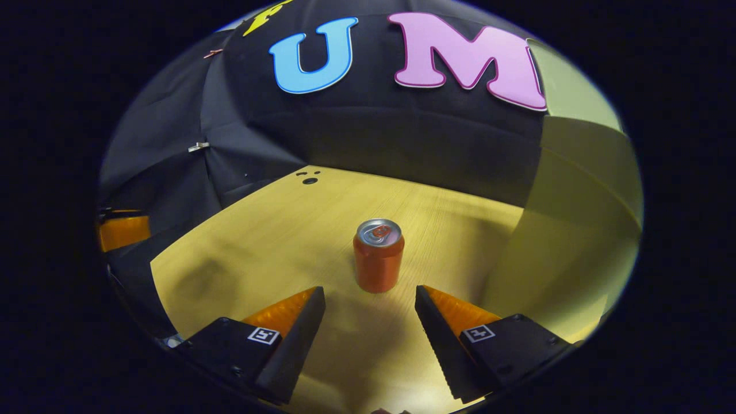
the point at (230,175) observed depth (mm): 664
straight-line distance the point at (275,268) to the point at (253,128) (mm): 658
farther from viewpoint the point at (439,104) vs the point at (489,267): point at (439,104)
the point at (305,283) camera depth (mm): 271
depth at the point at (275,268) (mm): 296
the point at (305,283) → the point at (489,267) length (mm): 334
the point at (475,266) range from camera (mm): 290
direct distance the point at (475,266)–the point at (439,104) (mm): 396
